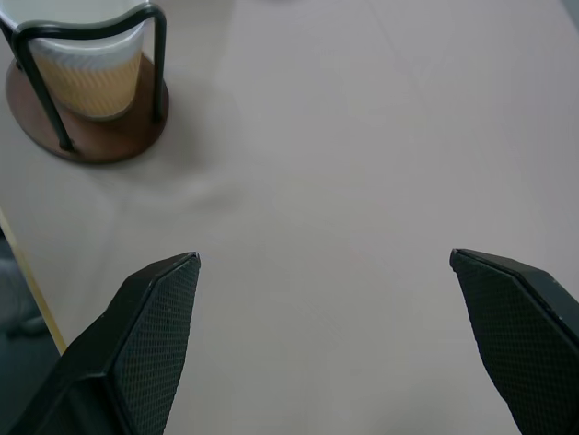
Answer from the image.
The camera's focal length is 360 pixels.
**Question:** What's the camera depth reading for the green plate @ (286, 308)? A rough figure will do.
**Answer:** Can't see any green plate.

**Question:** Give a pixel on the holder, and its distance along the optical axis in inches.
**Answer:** (98, 139), 10 in

